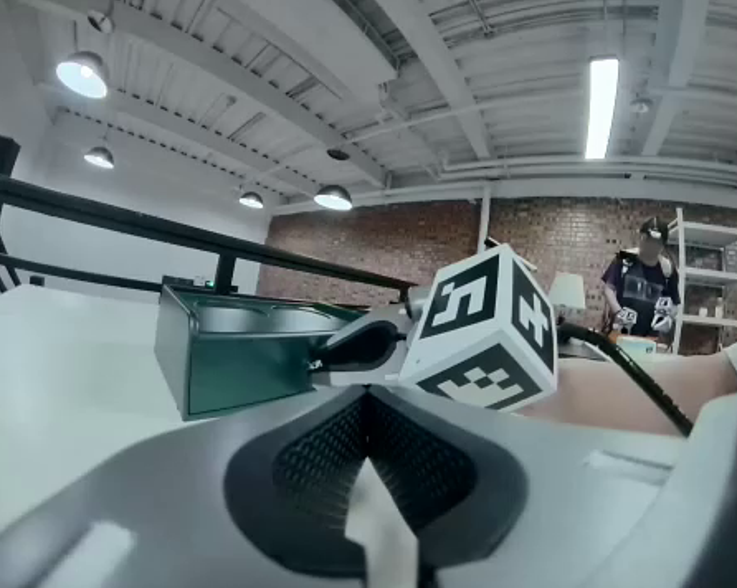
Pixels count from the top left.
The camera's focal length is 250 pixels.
Judging from the image, how far is the spot at pixel (362, 60) from the spot at pixel (263, 169) in m?
3.14 meters
At what distance from the camera does the box near (235, 352) appear in m?
0.19 meters
For this image, is the spot at pixel (263, 169) less than 2 meters away from the camera? True or false?
false
From where this photo was taken, how far away is the spot at pixel (443, 250) in m?
3.36 meters
So is the spot at pixel (362, 60) further from the camera than 0.6 meters, would you say? True or false?
true
ok so the spot at pixel (435, 316) and the spot at pixel (551, 123), which one is further away from the camera in this shot
the spot at pixel (551, 123)
